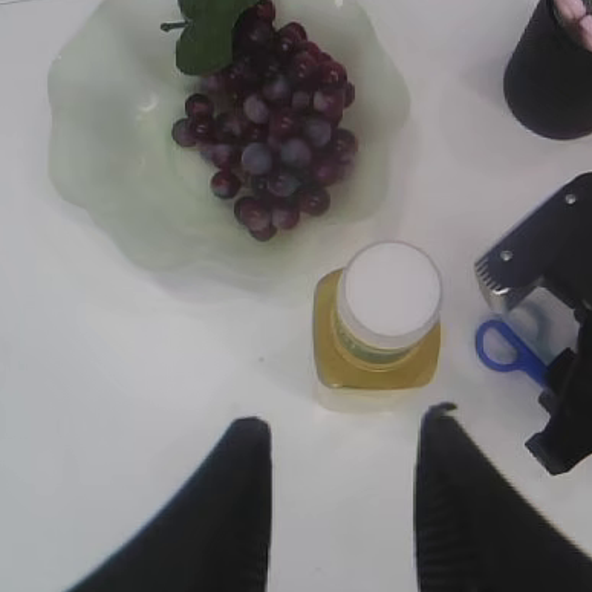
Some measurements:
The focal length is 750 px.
Tell me the sideways offset of the bottle at x=377, y=306 relative to the end effector. Answer in centimetres. 1.4 cm right
how much distance between gripper fingers and the pen holder at x=563, y=87
Answer in centimetres. 39.7 cm
what's the side-to-side gap from the fingers to the grape at x=257, y=159
Answer in centimetres. 4.7 cm left
Estimate the distance between the camera and the grape at x=257, y=159. Answer in centimetres. 43.5 cm
Forward gap along the gripper's pointing direction between gripper tips and the bottle at x=377, y=306 (centimetres)? 15.5 cm
